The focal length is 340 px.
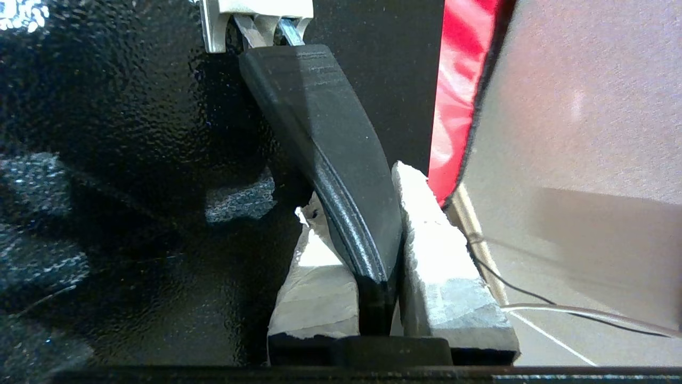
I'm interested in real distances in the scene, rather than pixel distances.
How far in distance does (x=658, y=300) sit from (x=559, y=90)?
0.821 feet

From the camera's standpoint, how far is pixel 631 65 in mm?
219

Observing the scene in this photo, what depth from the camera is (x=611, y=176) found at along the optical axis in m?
0.284

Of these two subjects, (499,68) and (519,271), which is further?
(519,271)

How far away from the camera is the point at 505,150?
35.6cm

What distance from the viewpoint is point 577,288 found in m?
0.433

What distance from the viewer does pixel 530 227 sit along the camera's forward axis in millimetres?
417

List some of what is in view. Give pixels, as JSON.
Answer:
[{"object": "strap handle", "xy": [330, 150]}]

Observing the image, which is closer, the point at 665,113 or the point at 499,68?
the point at 665,113

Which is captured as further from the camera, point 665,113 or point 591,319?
point 591,319

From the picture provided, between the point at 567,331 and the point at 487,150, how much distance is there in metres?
0.357

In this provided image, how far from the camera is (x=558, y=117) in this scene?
0.283m

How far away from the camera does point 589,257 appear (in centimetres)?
37.5

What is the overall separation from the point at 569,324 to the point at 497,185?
0.275 metres

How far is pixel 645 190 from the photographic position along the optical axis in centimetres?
27.0

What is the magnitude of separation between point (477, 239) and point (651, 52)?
14.64 inches

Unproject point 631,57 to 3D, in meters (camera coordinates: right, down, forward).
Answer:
(0.183, -0.086, 0.216)

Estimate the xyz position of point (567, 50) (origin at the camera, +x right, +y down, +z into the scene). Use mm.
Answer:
(159, -101, 241)
